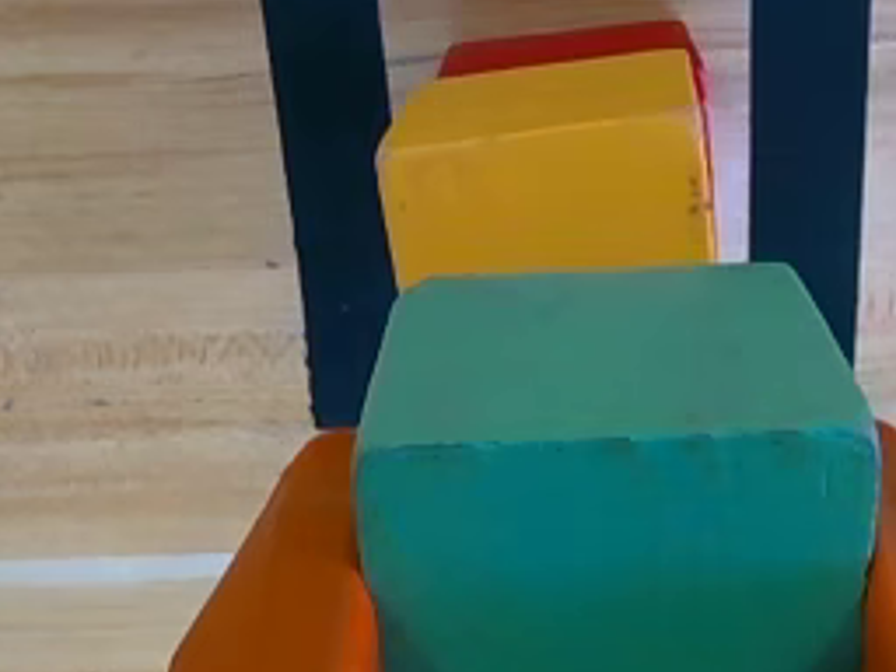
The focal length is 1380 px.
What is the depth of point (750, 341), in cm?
12.1
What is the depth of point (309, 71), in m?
0.24
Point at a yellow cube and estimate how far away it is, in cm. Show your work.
Position in the image: (544, 166)
Edge pixels: (384, 191), (703, 153)
Size in pixels = √((703 - 384)² + (191 - 153)²) = 321 px
Physical size ≈ 3.8 cm
Depth = focal length × physical size / size in pixels = 1380 × 3.8 / 321 = 16.3 cm
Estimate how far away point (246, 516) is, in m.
0.27
